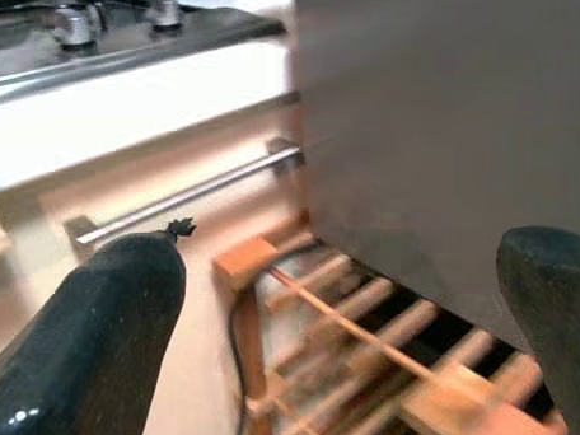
How far is pixel (24, 96) from me, looking through this camera? -> 363 millimeters
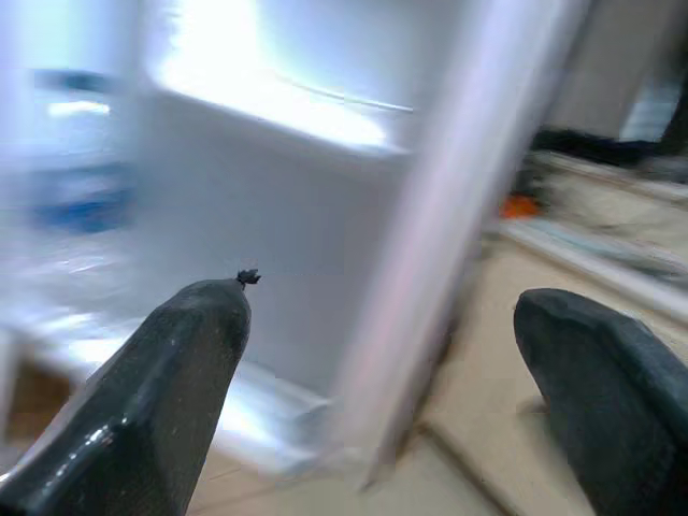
How far is pixel (137, 409) from me, looking through this camera? -> 57 millimeters
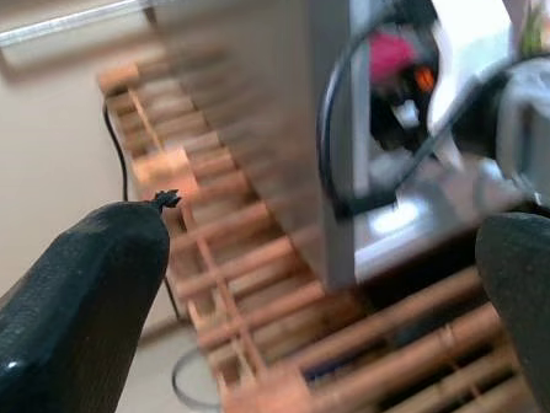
How far is pixel (390, 327) from me, looking through this camera? -> 330 millimeters
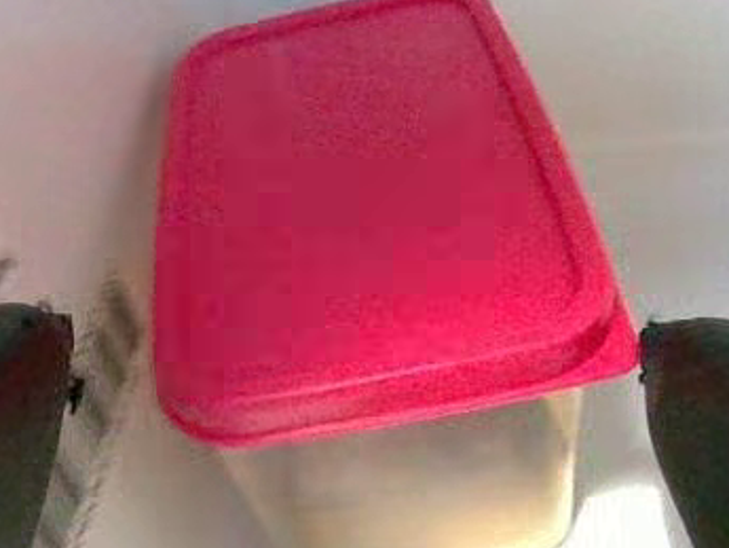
How far is pixel (248, 293) from me, looking through this camera? -> 104 millimeters
